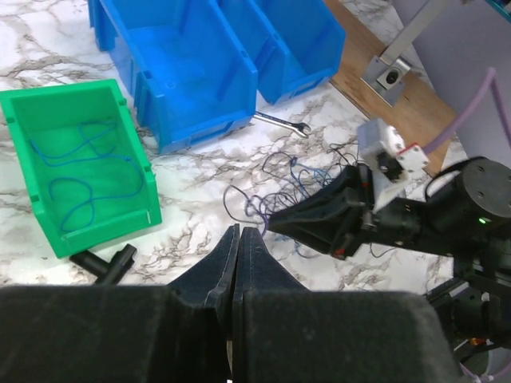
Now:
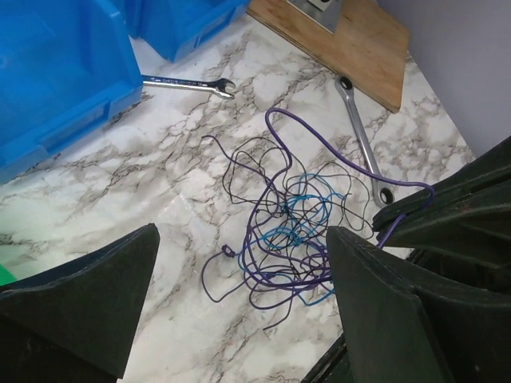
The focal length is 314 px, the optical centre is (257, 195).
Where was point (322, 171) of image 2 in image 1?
hidden
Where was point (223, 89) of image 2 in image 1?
[302, 130]
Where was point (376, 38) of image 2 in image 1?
[428, 117]
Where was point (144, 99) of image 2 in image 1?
[248, 125]
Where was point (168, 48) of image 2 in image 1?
[273, 95]
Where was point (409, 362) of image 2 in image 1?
on the gripper
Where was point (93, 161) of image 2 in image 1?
[208, 157]
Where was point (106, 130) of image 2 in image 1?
[220, 139]
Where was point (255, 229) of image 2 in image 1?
hidden
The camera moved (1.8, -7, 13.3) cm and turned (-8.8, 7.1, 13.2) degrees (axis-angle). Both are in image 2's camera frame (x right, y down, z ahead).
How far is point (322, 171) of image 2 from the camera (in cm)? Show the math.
Same point in image 1: hidden, so can't triangulate
Depth ≈ 45.8 cm
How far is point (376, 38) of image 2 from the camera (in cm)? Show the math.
Same point in image 1: (428, 117)
Lens distortion: small
With the camera's turn undone = (428, 117) rotated by (8.8, -7.1, -13.2) degrees = (362, 36)
Shift in x = 362 - 376 = -14 px
Pixels from centre = 362 - 257 = 105 px
Depth = (focal length · move right - pixels from centre · move ahead) / shift = (314 · 1.8 - 105 · 13.3) / (-14) = (565.2 - 1396.5) / (-14) = -831.3 / (-14) = 59.4 cm
